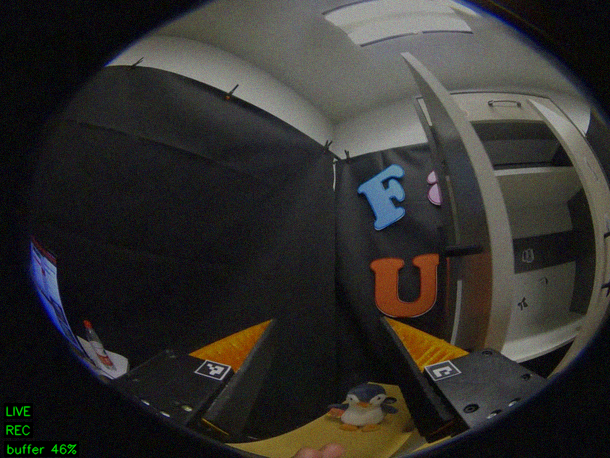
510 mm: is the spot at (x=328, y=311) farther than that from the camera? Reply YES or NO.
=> YES
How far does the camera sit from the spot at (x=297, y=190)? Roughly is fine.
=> About 858 mm
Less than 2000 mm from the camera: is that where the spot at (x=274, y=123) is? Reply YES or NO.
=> YES
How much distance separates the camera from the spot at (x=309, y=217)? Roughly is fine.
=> About 891 mm
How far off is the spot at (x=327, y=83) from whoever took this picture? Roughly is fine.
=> About 1260 mm
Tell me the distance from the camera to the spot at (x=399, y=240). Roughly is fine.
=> About 850 mm
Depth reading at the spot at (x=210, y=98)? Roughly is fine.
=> About 548 mm
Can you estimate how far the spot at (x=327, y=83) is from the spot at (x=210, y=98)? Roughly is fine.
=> About 1192 mm
